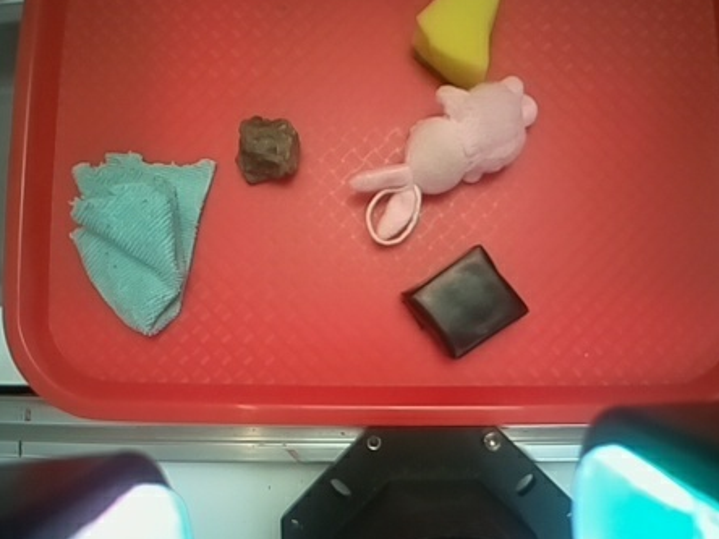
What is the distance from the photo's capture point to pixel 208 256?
0.284 m

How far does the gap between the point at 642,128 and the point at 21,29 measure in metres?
0.341

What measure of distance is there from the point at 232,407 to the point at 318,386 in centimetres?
4.4

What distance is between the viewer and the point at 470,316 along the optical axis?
0.864ft

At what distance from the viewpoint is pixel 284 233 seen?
28.4 centimetres

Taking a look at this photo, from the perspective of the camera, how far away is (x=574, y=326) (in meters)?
0.275

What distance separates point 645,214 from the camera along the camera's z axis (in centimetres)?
28.0

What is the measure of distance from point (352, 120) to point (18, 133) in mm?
174

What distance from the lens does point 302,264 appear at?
0.927ft

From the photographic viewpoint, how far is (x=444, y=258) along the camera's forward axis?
0.281 metres

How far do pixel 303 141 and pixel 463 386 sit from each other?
0.154m

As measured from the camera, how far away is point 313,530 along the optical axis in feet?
0.834

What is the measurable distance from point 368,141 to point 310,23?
7.4 cm

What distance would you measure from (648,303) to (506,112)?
12.8cm

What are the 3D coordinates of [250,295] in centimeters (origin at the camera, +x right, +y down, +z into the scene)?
(-5.7, 1.3, 28.2)

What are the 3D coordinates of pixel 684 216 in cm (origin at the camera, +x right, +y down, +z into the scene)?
(17.7, -3.0, 28.0)

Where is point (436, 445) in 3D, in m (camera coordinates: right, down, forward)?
(0.038, 0.088, 0.261)

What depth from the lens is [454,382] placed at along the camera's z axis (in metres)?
0.274
